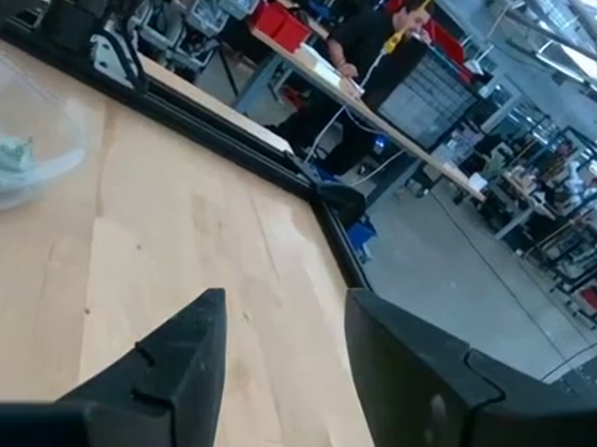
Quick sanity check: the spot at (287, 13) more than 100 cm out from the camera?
yes
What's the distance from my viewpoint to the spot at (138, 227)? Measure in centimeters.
36.5 cm
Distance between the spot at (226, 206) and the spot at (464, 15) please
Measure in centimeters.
533.4 cm
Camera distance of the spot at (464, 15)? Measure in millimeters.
5072 mm
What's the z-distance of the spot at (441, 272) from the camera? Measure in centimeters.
394.7 cm
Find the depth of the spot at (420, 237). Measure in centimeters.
431.1 cm
